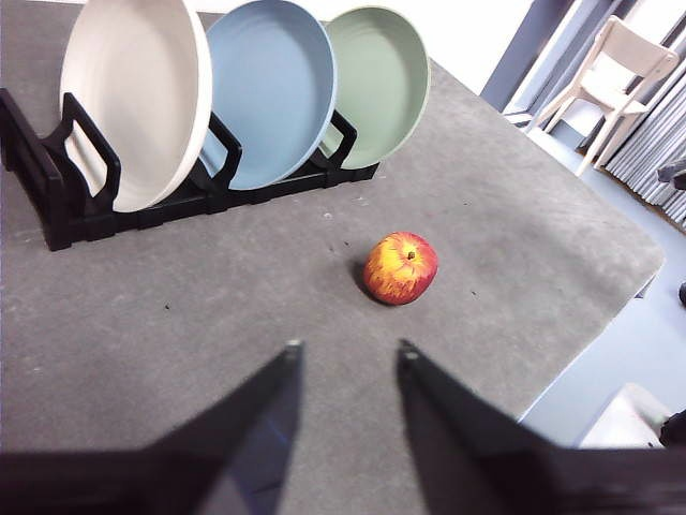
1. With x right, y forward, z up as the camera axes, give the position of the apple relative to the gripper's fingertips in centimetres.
(4.9, 33.8, 1.8)
